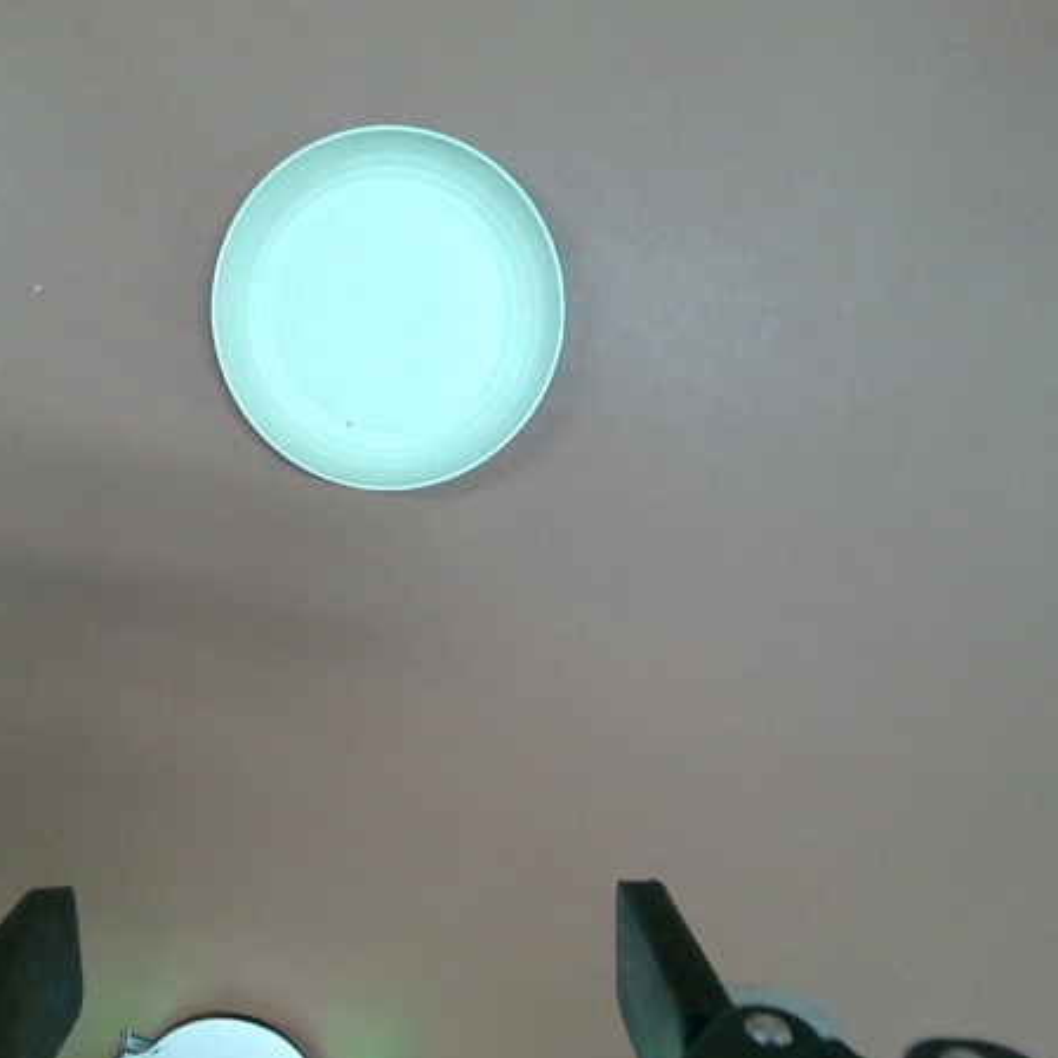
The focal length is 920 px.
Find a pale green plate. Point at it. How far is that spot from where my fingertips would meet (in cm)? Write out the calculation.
Where the fingertips would meet: pixel (348, 901), depth ≈ 16.4 cm
Pale green plate: pixel (389, 293), depth ≈ 59.5 cm
Ahead = object depth - fingertip depth = 59.5 - 16.4 = 43.1 cm
Right of the fingertips ≈ -0.2 cm
Down from the fingertips ≈ -24.0 cm
Distance = √(ahead² + right² + down²) = √(43.1² + (-0.2)² + (-24.0)²) = 49.3 cm
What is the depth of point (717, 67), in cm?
56.5
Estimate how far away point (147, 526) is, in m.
0.634
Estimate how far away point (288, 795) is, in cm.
67.2
